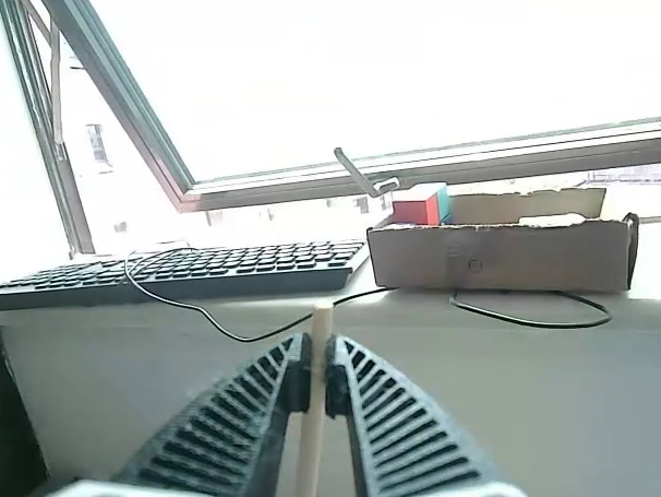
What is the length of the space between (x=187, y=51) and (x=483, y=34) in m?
0.417

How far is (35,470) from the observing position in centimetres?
68.7

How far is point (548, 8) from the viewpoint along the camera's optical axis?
0.571 metres

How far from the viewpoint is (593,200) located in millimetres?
408

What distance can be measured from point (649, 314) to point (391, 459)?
0.300m

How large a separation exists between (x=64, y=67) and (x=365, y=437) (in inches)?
31.80

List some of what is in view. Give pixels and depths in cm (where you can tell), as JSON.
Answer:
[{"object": "tilted window", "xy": [445, 168]}, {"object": "ledge", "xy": [598, 352], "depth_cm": 35.7}]

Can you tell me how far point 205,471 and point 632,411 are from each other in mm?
386

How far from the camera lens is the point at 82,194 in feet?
2.437

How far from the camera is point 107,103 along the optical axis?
790 millimetres

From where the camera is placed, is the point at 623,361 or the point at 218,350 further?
the point at 218,350

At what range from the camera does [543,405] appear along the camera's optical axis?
39.0cm

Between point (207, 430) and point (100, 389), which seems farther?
point (100, 389)

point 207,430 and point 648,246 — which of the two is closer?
point 207,430

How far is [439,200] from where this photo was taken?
0.428m

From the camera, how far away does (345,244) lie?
48.2 cm

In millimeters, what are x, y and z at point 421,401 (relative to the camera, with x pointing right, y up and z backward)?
(19, -31, -100)

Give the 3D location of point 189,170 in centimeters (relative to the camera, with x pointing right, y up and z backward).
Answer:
(-25.1, 13.8, -88.7)
